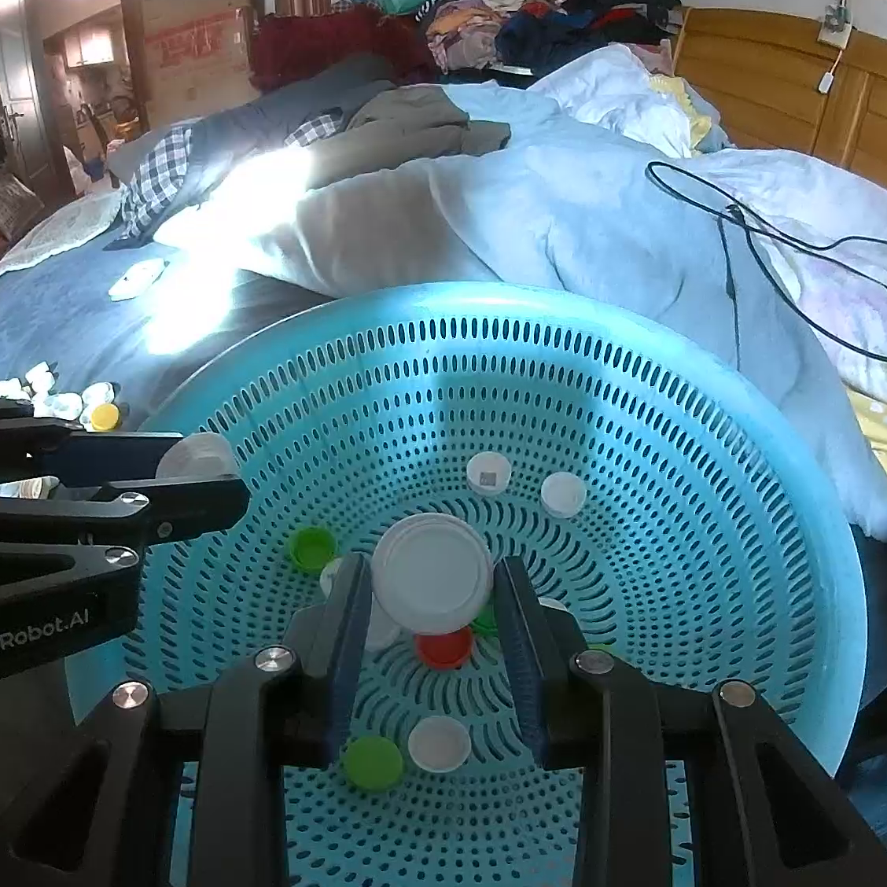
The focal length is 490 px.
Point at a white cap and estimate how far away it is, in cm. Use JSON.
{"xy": [432, 565], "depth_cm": 12.1}
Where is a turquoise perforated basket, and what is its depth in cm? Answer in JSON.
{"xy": [708, 554], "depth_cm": 24.4}
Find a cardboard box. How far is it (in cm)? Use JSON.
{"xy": [205, 75], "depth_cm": 119.3}
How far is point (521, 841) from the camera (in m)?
0.166
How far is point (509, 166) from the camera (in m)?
0.555
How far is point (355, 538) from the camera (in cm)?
30.5
